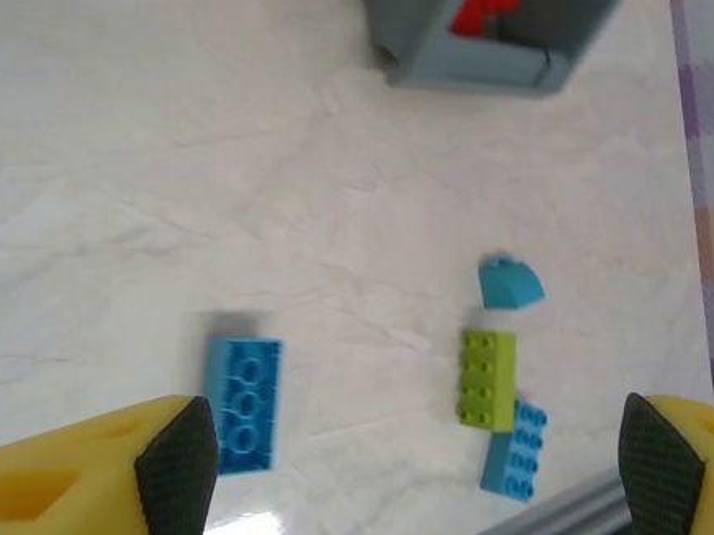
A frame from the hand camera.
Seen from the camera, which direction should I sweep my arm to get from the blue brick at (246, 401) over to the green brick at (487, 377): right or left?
Right.
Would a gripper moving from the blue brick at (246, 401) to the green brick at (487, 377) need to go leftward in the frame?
No.
